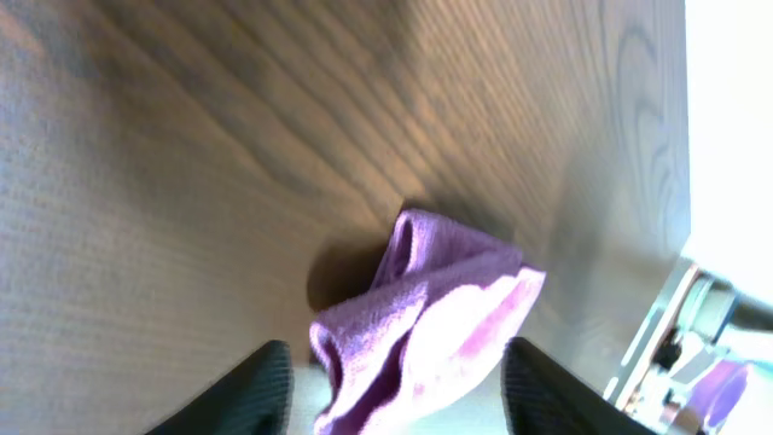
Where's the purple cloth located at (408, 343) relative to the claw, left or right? Hmm, right.
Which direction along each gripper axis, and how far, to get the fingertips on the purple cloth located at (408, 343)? Go 1.0 cm right, 7.2 cm down and 8.0 cm forward.
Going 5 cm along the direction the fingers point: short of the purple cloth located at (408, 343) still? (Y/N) Y
